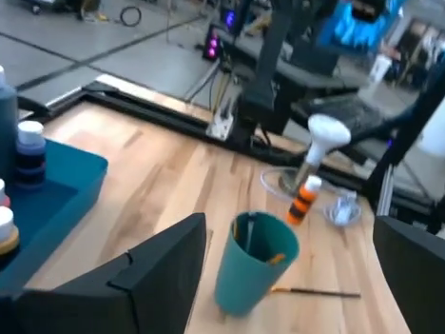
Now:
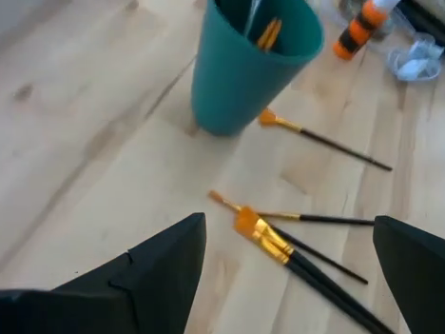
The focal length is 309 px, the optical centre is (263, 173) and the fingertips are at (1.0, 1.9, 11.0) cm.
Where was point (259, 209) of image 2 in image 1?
out of view
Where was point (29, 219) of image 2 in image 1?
out of view
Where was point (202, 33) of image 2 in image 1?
[223, 259]
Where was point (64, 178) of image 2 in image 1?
out of view
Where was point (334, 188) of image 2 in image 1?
[328, 327]
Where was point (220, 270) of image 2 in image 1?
out of view
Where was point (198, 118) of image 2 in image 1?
[222, 308]
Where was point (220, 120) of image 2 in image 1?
[241, 306]
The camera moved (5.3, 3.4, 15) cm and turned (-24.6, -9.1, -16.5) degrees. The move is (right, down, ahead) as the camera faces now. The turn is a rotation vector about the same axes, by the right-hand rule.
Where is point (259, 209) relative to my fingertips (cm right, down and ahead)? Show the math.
In image 1: out of view, so can't triangulate
Depth: about 28.0 cm
Right of the camera = (x - centre x) * depth / focal length = (259 - 263) * 28.0 / 309 = -0.4 cm
Down from the camera = (y - centre y) * depth / focal length = (209 - 173) * 28.0 / 309 = 3.3 cm
Offset = (right, down, depth) - fingertips = (-0.4, 3.3, 28.0) - (1.0, 1.9, 11.0) = (-1.4, 1.4, 17.0) cm
Between the fingers? no
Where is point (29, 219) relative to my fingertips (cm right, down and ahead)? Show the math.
In image 1: out of view, so can't triangulate
Depth: about 20.6 cm
Right of the camera: about -15.8 cm
Down from the camera: about 3.1 cm
Offset = (right, down, depth) - fingertips = (-15.8, 3.1, 20.6) - (1.0, 1.9, 11.0) = (-16.8, 1.2, 9.6) cm
Between the fingers? no
